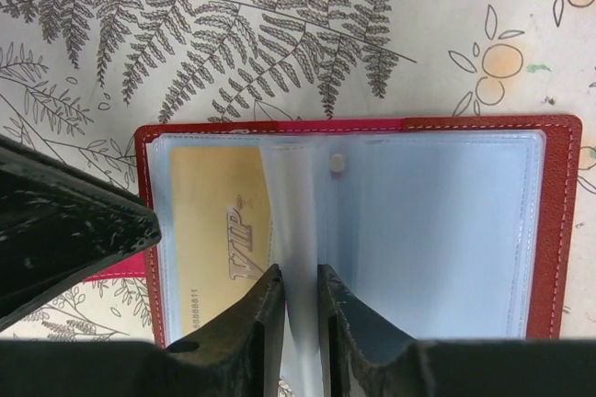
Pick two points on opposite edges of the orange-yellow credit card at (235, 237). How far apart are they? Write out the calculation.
Actual span ≈ 3.9 cm
Edges: (175, 241), (269, 235)
Span in pixels = √((269 − 175)² + (241 − 235)²) = 94 px
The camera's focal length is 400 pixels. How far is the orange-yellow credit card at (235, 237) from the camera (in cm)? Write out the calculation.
Distance from the camera = focal length × actual span ÷ span in pixels = 400 × 3.9 ÷ 94 = 16.6 cm
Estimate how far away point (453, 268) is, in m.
0.147
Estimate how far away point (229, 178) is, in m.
0.151
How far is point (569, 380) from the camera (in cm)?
3.1
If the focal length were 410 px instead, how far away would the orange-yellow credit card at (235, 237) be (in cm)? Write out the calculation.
Distance from the camera = focal length × actual span ÷ span in pixels = 410 × 3.9 ÷ 94 = 17.0 cm
